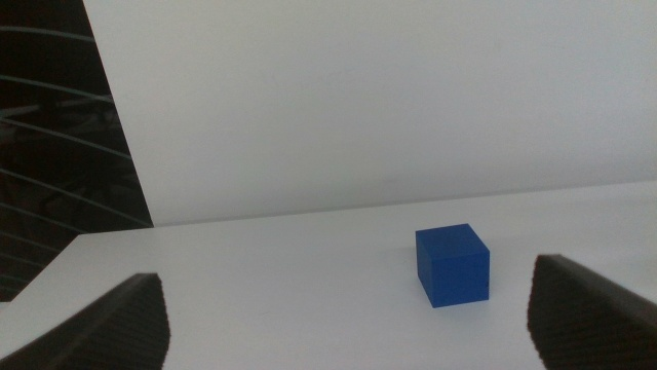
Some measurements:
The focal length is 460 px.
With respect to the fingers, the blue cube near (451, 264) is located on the right.
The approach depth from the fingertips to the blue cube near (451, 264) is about 23.5 cm.
